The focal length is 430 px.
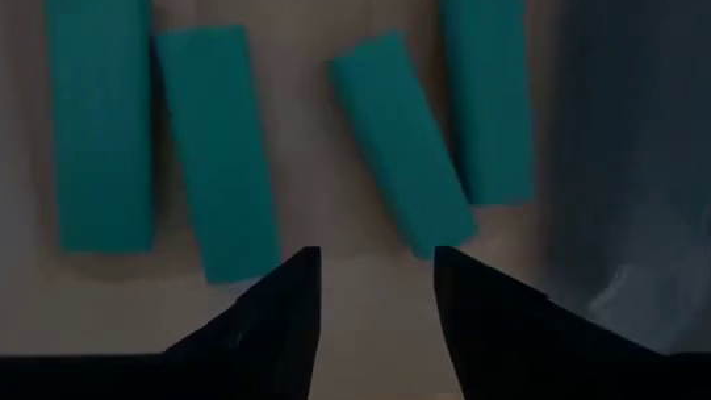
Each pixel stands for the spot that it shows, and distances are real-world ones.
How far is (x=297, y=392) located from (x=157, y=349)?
9.0 centimetres

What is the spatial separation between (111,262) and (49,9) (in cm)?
7.4

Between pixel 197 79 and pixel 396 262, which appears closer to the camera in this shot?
pixel 197 79

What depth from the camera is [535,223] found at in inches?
6.48

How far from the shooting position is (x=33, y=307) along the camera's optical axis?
12.9 cm

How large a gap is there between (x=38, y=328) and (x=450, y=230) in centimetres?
13.6

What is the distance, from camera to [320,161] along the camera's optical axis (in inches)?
5.57

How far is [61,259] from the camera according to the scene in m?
0.128

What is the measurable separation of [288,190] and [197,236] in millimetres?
33

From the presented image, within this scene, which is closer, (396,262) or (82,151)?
(82,151)

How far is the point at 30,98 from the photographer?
117 millimetres

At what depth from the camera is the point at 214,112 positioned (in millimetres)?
116

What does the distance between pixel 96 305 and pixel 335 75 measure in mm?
106

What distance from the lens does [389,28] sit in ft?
0.447

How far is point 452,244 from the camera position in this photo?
143 millimetres

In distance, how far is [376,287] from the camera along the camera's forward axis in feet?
0.518

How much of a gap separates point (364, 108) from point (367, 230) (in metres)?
0.045

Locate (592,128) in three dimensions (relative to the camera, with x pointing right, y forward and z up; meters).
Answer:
(0.086, 0.157, 0.026)

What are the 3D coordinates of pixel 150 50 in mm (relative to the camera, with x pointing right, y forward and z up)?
(-58, 115, 42)

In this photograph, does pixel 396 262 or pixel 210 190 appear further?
pixel 396 262

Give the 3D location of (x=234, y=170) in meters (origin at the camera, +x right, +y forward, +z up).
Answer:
(-0.035, 0.121, 0.008)
